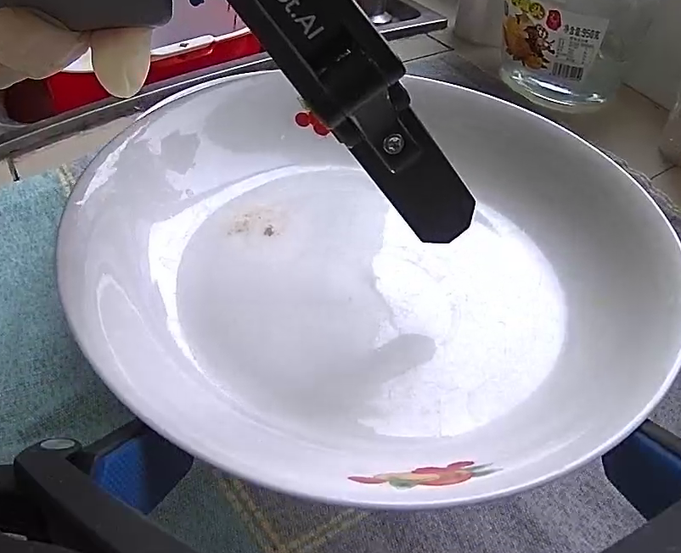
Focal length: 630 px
Operator: Depth of pixel 379,116 from the viewer, in mm?
Robot: Approx. 141 mm
Operator: What is the distance between pixel 350,536 and pixel 628,159, measured point to point, in mm?
Robot: Approx. 320 mm
Operator: How far does pixel 645,155 sit from pixel 175,149, in mm?
Robot: Approx. 349 mm
Operator: is pixel 672,463 nearer to camera compared to pixel 645,155
Robot: Yep
Operator: Quick one: depth of pixel 350,536, in mm?
Robot: Approx. 214 mm
Operator: Of the two, pixel 175,149 and pixel 628,159, which is closest to the camera?
Robot: Pixel 175,149
Operator: How far is pixel 408,284 to pixel 672,463, in mm?
Robot: Approx. 93 mm
Operator: What's the distance from my viewpoint to pixel 408,284, in mm?
Robot: Approx. 173 mm
